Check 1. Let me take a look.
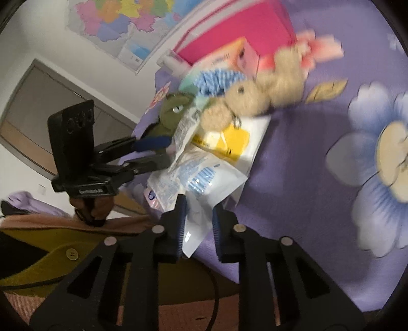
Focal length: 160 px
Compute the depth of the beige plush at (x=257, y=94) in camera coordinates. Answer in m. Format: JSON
{"value_m": 0.126}

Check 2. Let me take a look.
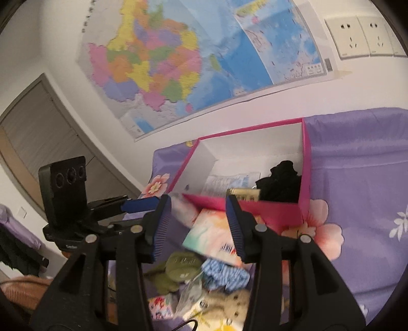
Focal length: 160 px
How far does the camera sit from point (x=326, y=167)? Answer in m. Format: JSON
{"value_m": 0.243}

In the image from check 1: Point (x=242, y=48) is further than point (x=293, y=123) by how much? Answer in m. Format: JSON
{"value_m": 0.055}

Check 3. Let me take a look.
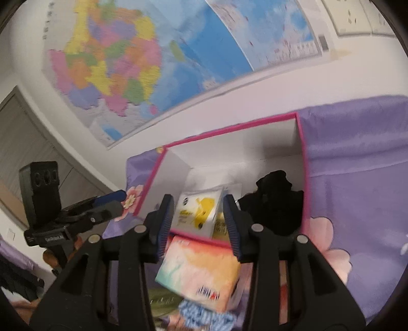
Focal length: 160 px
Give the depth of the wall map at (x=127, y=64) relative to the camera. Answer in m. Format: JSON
{"value_m": 0.294}

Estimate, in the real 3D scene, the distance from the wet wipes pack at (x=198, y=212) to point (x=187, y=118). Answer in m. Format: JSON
{"value_m": 0.234}

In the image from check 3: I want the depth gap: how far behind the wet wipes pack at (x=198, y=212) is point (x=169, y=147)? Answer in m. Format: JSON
{"value_m": 0.102}

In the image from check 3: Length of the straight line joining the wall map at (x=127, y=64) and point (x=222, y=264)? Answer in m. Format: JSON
{"value_m": 0.431}

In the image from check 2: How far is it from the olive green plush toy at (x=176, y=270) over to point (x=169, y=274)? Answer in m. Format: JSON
{"value_m": 0.019}

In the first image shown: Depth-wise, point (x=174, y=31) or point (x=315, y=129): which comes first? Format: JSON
{"value": "point (x=315, y=129)"}

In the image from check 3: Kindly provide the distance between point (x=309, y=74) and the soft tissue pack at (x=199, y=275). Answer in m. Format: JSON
{"value_m": 0.352}

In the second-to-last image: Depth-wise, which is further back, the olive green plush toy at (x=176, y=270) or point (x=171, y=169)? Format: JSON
{"value": "point (x=171, y=169)"}

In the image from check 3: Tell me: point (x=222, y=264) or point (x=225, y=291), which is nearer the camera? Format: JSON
{"value": "point (x=225, y=291)"}

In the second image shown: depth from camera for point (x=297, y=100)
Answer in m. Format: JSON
{"value_m": 0.283}

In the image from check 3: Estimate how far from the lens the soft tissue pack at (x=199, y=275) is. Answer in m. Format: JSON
{"value_m": 0.165}

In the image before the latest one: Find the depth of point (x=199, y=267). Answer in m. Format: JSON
{"value_m": 0.221}

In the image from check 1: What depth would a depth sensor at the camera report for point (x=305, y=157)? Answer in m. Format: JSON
{"value_m": 0.113}

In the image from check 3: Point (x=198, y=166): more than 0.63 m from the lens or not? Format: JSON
{"value": false}

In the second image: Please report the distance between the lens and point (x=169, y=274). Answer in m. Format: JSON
{"value_m": 0.220}

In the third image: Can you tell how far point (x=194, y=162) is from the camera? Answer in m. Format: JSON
{"value_m": 0.378}

